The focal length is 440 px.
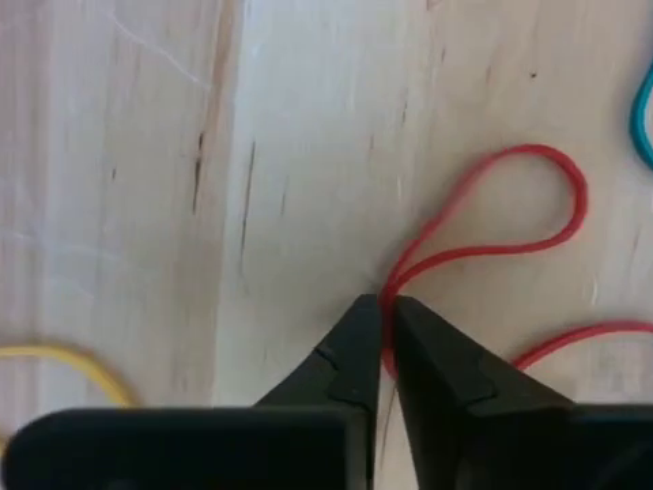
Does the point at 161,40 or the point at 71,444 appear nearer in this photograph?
the point at 71,444

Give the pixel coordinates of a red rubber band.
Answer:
[518, 232]

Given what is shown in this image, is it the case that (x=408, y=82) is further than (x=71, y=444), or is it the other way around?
(x=408, y=82)

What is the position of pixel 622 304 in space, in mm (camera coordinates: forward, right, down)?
(110, 77, 15)

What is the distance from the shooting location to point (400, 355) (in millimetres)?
94

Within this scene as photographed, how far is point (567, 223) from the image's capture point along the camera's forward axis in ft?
0.355

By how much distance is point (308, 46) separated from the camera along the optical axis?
105mm

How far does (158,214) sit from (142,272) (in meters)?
0.016

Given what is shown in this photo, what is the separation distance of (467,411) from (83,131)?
0.348 feet

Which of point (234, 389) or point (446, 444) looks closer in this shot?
point (446, 444)

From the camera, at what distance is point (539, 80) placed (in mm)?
104

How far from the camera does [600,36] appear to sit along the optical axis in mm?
101

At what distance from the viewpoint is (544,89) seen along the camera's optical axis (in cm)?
10.4

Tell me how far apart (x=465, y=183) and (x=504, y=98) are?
22 mm

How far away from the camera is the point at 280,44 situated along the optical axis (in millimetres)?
105

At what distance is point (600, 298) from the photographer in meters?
0.110

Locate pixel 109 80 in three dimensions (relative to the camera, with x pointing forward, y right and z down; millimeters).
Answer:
(109, -52, -39)
